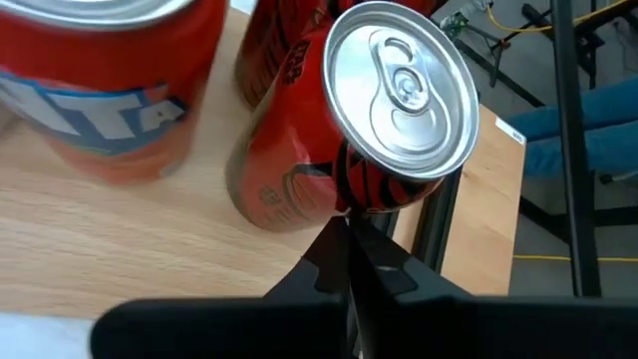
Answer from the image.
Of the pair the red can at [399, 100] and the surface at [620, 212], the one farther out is the surface at [620, 212].
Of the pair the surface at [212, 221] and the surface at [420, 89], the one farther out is the surface at [212, 221].
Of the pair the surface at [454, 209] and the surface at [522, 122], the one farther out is the surface at [522, 122].
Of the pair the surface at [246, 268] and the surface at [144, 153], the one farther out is the surface at [246, 268].
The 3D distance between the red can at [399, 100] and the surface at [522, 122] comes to 58.4in.
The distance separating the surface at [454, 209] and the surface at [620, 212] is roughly 72.3in.
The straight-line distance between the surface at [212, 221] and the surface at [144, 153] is 2.7in.
